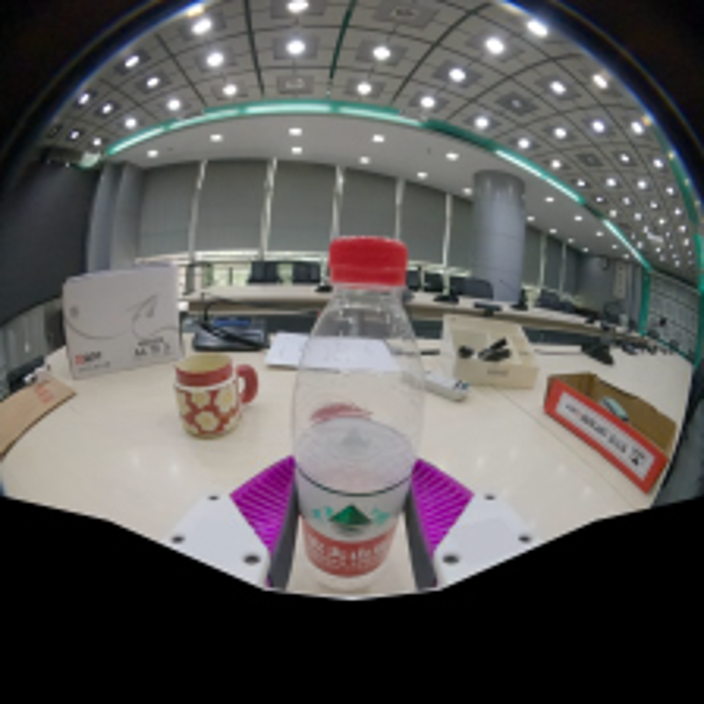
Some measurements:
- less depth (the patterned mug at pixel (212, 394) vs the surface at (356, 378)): The surface at (356, 378)
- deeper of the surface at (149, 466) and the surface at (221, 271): The surface at (221, 271)
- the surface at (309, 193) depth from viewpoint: 4.64 m
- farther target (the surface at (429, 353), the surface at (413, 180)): The surface at (413, 180)
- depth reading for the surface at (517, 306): 2.39 m
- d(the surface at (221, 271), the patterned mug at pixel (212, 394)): 5.05 m
